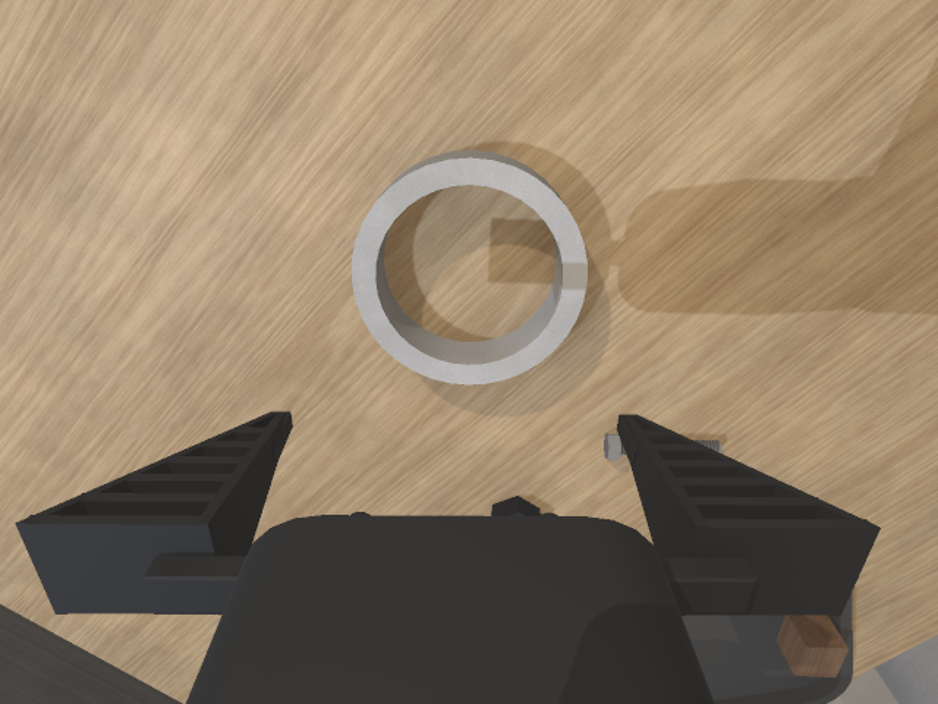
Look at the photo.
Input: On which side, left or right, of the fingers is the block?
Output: right
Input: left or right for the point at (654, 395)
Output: right
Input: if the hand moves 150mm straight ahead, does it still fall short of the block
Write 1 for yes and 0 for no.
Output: 0
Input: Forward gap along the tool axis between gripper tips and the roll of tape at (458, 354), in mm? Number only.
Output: 95
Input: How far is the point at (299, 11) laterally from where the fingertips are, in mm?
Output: left by 58
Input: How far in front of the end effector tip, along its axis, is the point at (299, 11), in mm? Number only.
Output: 117
